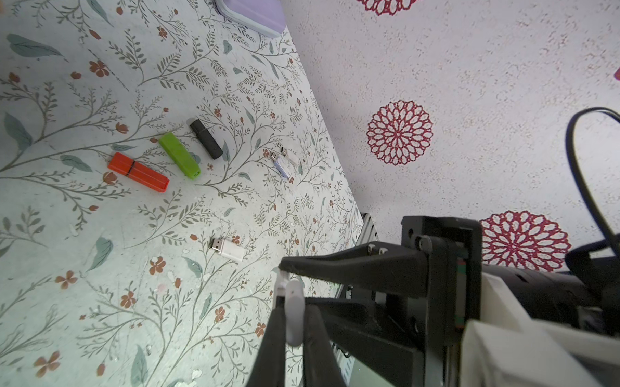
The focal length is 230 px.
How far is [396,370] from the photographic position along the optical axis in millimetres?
124

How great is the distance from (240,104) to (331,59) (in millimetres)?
403

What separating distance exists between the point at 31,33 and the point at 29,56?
21 mm

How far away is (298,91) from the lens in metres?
0.554

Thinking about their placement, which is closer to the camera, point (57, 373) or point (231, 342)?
point (57, 373)

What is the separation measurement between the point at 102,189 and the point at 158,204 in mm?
49

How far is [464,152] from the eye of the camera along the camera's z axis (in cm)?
62.7

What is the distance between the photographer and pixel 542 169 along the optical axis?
579mm

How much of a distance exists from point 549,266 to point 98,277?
96.4 centimetres

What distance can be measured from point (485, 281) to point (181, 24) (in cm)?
41.9

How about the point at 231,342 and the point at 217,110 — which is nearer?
the point at 231,342

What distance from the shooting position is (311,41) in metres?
0.658

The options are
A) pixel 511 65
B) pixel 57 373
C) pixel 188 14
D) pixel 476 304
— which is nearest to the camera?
pixel 476 304

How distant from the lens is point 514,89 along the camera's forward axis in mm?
538

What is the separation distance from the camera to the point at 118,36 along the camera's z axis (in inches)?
9.44

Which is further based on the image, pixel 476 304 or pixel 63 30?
pixel 63 30

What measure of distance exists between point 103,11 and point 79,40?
49 mm

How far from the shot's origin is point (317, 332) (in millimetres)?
75

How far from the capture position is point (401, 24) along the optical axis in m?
0.566

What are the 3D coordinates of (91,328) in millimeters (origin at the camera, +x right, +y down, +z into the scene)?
(-179, 104, 181)

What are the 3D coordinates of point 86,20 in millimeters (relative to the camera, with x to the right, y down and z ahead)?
(-225, -165, 218)

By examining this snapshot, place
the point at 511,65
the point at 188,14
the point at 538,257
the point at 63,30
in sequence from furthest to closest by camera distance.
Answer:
the point at 538,257
the point at 511,65
the point at 188,14
the point at 63,30

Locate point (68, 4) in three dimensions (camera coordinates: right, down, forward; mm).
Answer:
(-234, -173, 209)
